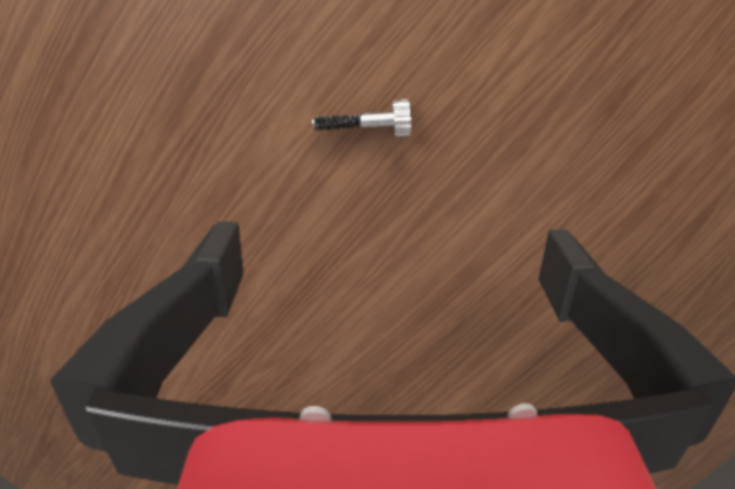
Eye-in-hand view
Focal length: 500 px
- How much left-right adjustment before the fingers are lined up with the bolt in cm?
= left by 0.7
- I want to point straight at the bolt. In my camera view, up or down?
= up
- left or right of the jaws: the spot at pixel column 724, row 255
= right
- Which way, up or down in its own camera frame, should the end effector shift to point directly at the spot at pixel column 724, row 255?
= down
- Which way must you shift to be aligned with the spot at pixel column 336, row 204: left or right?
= left
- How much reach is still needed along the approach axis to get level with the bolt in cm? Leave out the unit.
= 11.2
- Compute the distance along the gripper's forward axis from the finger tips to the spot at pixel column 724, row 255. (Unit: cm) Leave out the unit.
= 12.6
